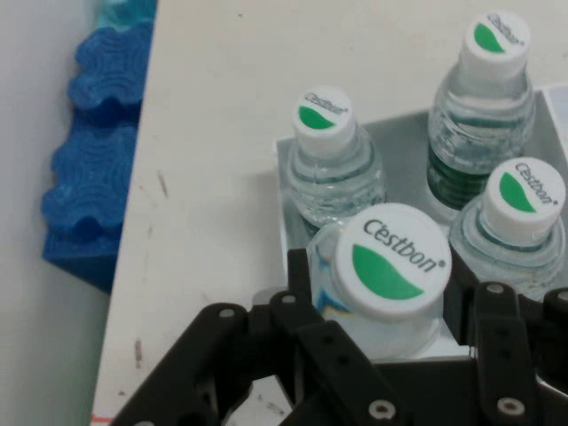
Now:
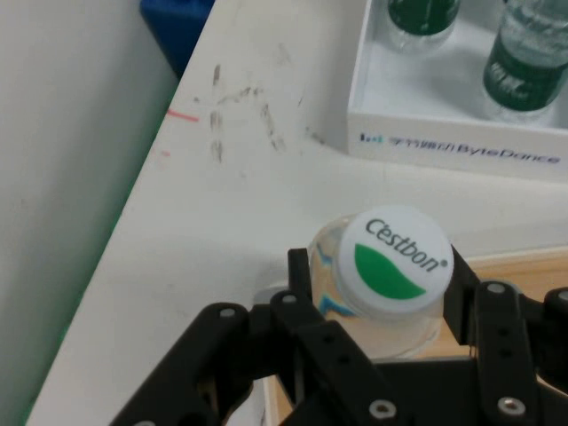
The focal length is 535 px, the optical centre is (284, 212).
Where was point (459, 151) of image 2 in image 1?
hidden
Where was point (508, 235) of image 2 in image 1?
out of view
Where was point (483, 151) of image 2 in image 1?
hidden
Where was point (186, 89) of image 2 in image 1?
[107, 379]
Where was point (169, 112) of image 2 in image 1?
[93, 416]
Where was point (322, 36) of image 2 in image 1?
[246, 270]
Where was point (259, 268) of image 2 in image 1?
out of view
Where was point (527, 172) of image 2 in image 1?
hidden
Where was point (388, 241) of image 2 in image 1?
moved
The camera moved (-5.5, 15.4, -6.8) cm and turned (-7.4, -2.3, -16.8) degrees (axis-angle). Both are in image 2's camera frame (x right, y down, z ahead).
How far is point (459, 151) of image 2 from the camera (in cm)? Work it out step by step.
In image 1: hidden, so can't triangulate
Depth by eye ≈ 42.8 cm
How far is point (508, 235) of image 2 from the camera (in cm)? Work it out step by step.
In image 1: out of view, so can't triangulate
Depth by eye ≈ 43.8 cm
